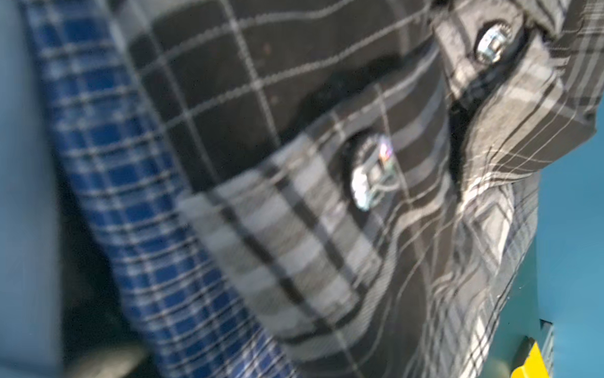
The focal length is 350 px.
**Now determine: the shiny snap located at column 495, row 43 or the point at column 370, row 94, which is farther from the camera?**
The shiny snap located at column 495, row 43

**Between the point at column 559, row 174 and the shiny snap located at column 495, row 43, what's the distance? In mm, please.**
339 mm

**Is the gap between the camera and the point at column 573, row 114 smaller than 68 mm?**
No

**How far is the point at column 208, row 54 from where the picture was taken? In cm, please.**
4.9 cm

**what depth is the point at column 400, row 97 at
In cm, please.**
6.6 cm

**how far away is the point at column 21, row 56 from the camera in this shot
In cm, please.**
5.7 cm

